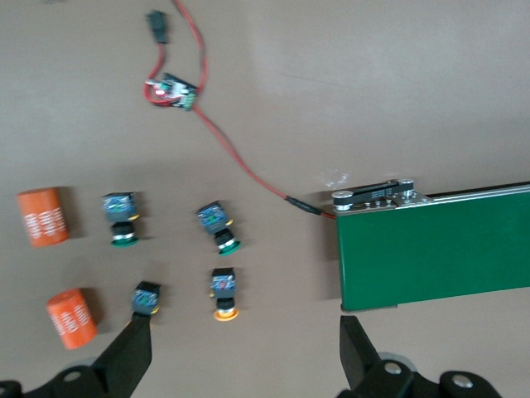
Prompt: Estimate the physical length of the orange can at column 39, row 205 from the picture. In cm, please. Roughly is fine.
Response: 8 centimetres

